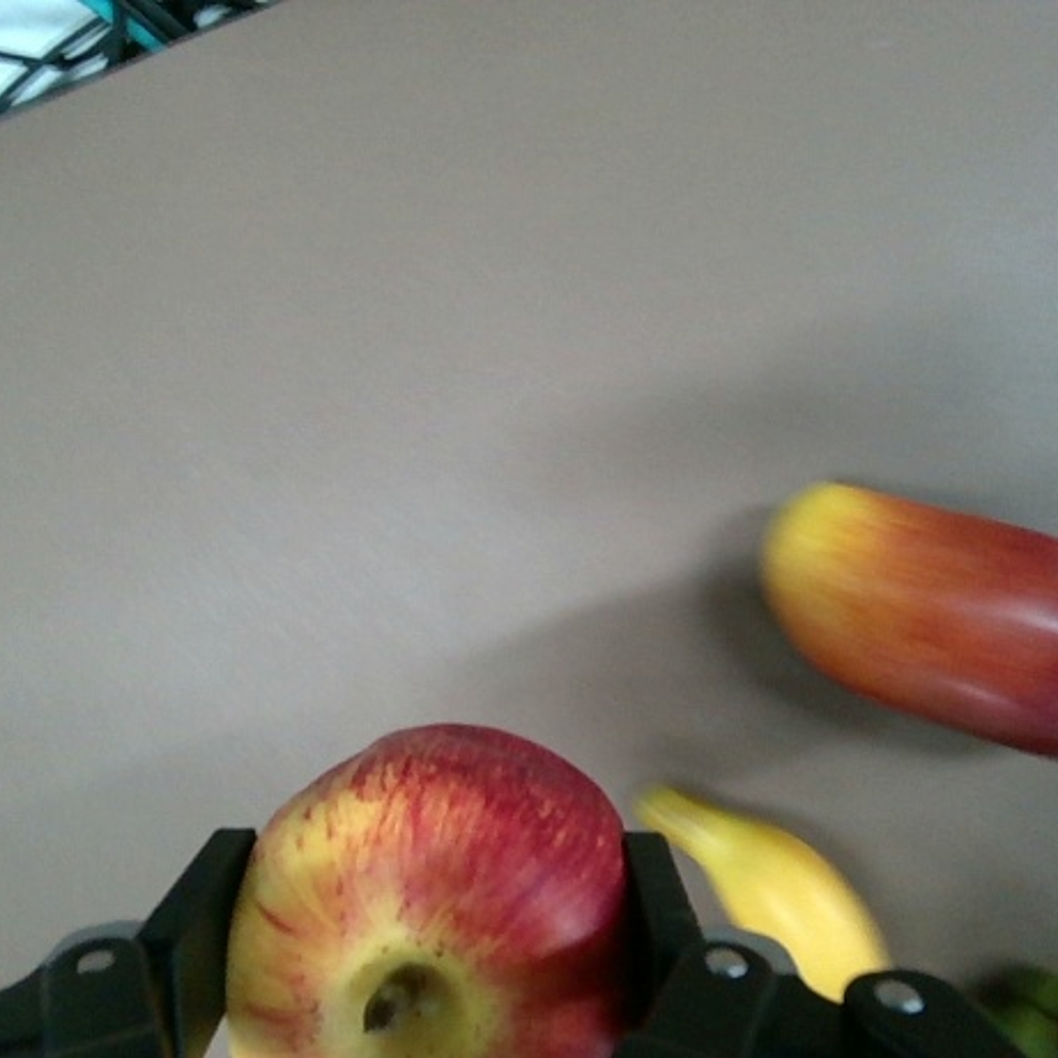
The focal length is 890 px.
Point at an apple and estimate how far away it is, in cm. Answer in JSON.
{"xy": [428, 909], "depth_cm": 12.4}
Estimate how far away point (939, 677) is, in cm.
24.9
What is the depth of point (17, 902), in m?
0.341
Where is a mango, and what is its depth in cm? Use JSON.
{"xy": [957, 617], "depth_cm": 24.4}
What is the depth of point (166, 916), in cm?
12.6
